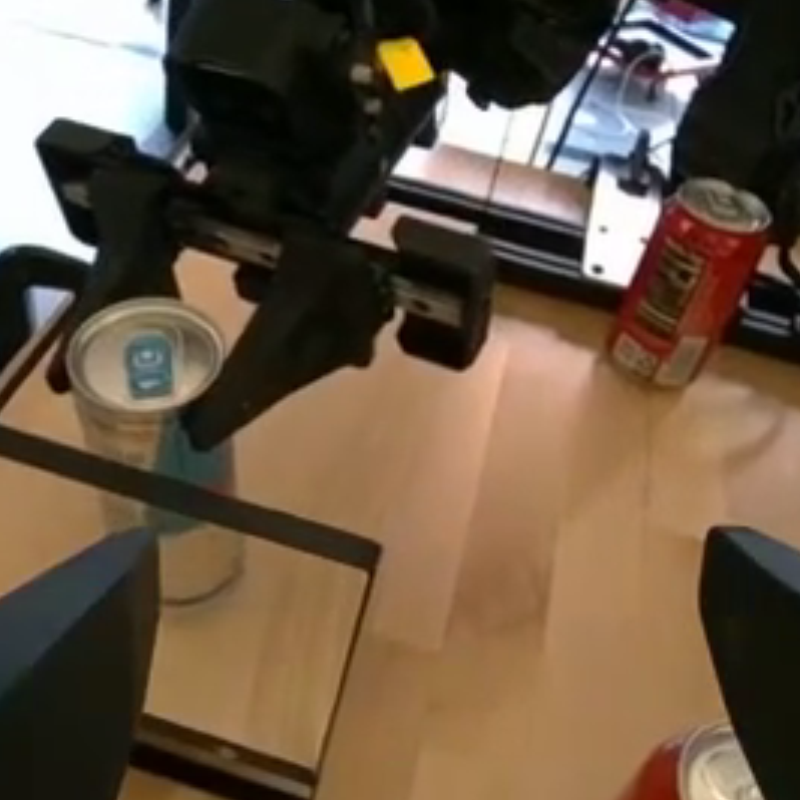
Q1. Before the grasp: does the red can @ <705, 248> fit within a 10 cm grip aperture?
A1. Yes.

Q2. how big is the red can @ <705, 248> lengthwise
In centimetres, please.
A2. 12.9

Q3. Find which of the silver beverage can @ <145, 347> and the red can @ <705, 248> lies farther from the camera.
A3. red can

